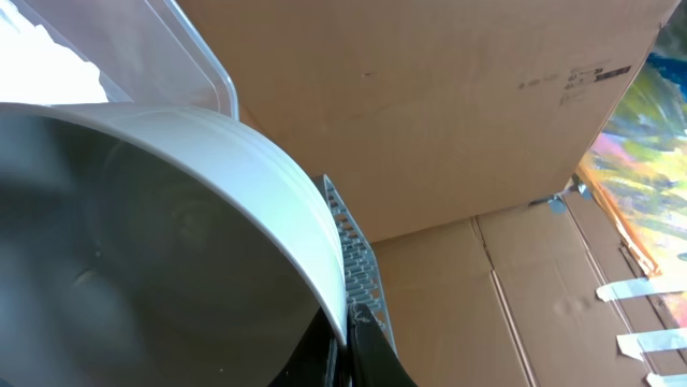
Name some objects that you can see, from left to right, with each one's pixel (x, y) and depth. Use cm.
- clear plastic container: [143, 51]; 27.5 cm
- cardboard box: [421, 115]; 72.3 cm
- cardboard box: [505, 298]; 106.0 cm
- colorful painting: [638, 162]; 112.3 cm

